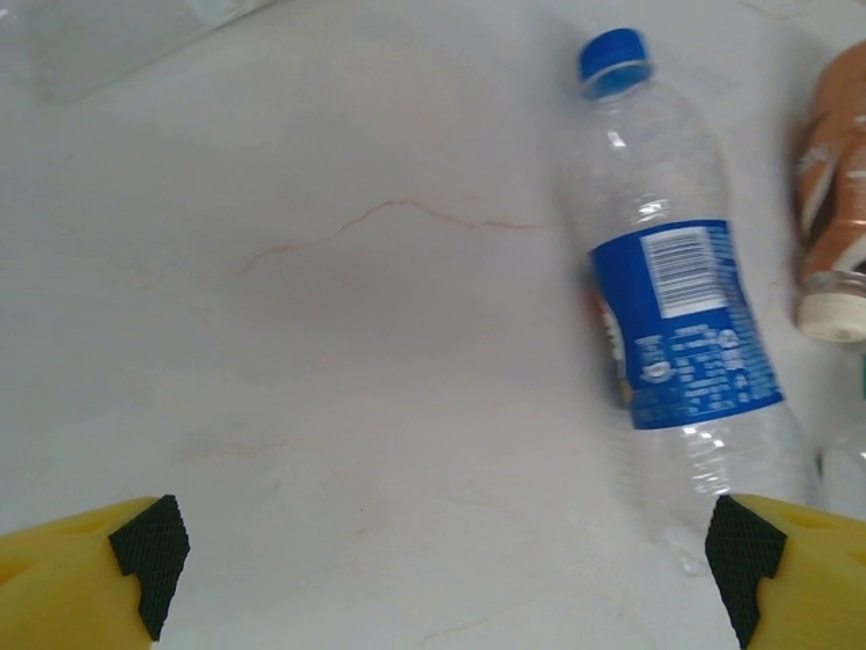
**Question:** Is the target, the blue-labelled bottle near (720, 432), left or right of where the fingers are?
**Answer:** right

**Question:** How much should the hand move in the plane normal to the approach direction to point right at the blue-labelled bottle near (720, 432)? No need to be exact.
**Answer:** right: 103 mm, down: 48 mm

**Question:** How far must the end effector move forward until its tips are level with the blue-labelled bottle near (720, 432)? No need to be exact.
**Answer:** 90 mm

